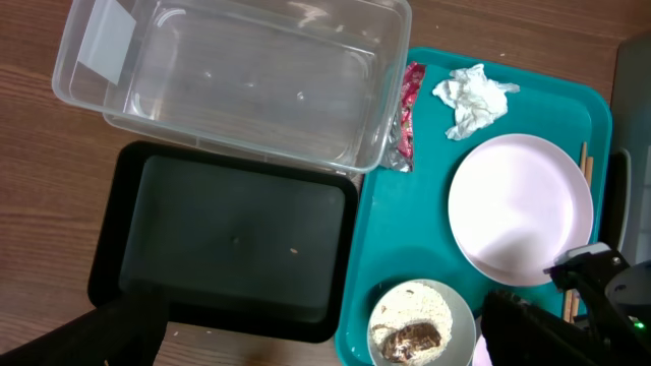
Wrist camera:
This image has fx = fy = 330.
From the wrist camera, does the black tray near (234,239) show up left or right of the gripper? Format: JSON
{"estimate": "left"}
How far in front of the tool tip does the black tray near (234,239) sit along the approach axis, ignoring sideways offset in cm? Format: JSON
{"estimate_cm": 25.5}
